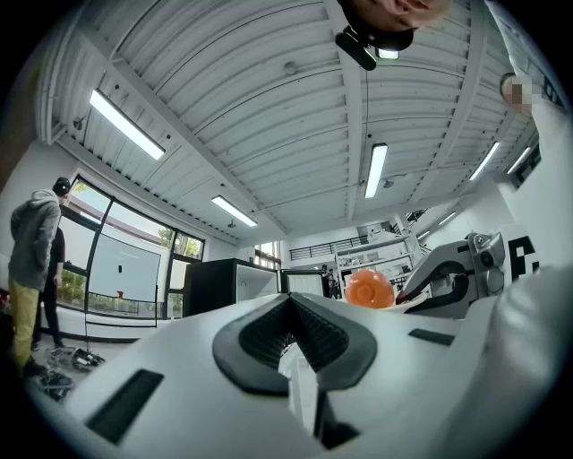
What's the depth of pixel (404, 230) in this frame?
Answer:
2.58 m
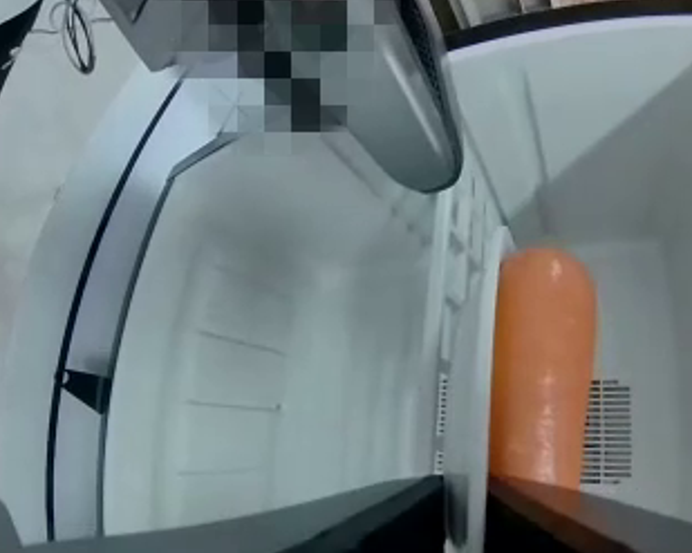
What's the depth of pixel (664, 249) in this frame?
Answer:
0.20 m
